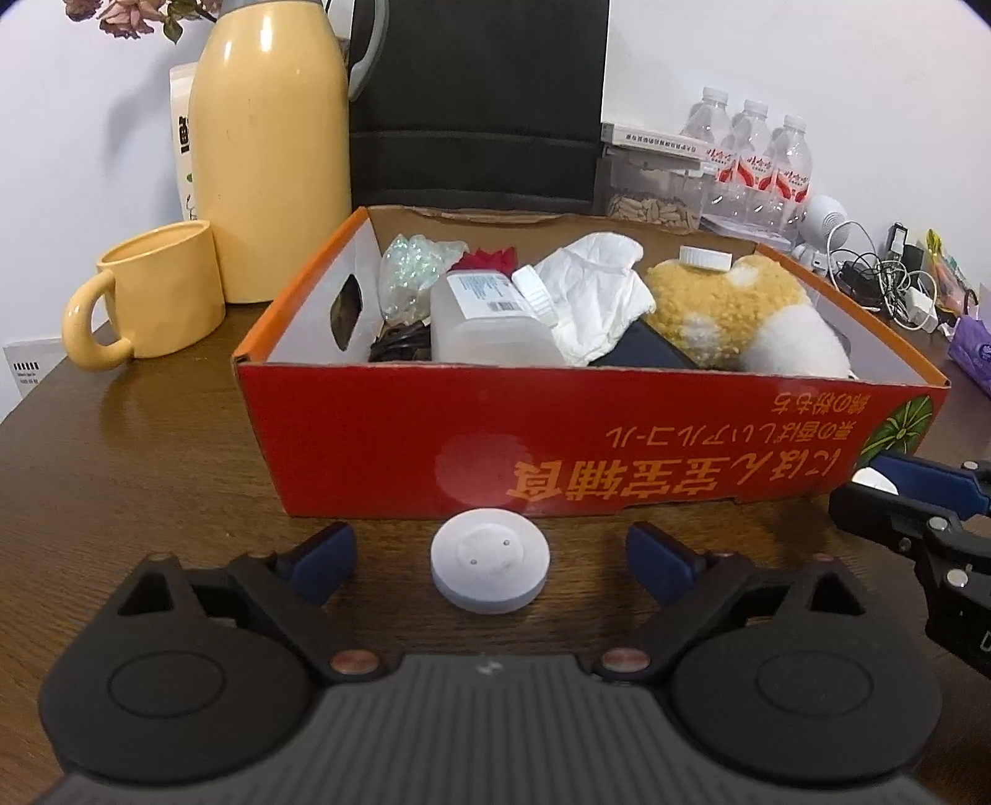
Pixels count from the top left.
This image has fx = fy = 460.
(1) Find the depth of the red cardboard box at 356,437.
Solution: 14.3 cm
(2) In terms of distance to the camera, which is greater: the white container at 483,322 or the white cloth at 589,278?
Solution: the white cloth
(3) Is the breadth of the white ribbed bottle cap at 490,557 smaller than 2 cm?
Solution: no
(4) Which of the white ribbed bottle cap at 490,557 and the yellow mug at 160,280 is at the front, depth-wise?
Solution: the white ribbed bottle cap
